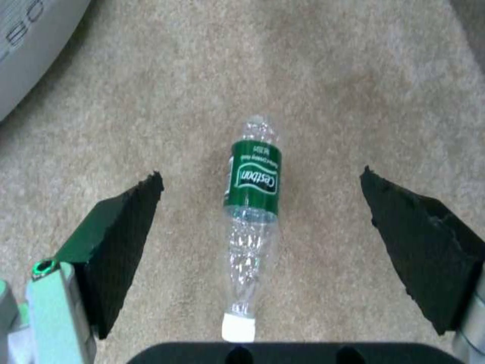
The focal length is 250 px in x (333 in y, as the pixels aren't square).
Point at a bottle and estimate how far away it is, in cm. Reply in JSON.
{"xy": [251, 193], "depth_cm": 25.0}
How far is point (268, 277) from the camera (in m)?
0.288
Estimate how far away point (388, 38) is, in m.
0.382
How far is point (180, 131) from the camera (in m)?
0.327
